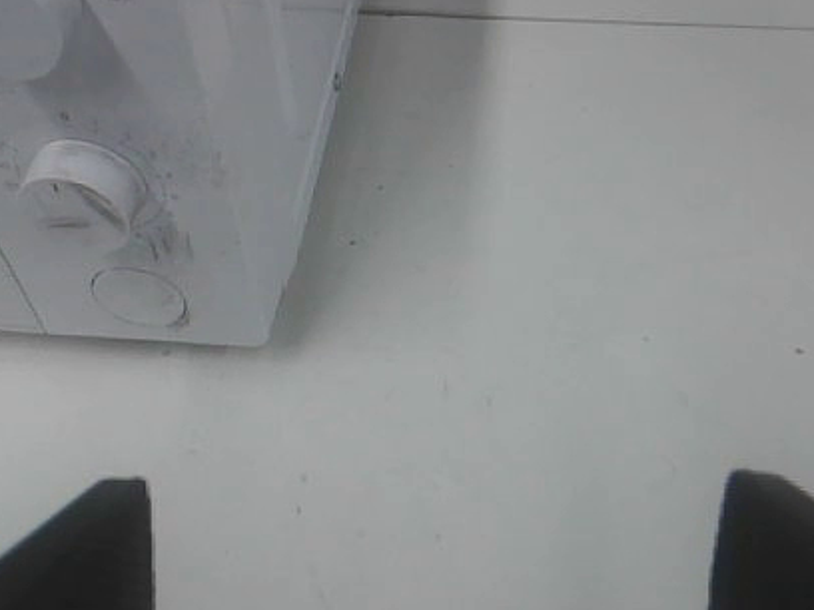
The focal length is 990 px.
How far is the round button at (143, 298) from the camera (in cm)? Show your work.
True size: about 3.7 cm
Endpoints: (93, 282), (188, 313)
Size in pixels = sqrt((188 - 93)^2 + (313 - 282)^2) = 100 px
Distance = focal length * true size / size in pixels = 990 * 3.7 / 100 = 36.6 cm
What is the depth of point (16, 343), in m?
0.432
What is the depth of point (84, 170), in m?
0.317
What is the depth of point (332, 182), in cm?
49.2
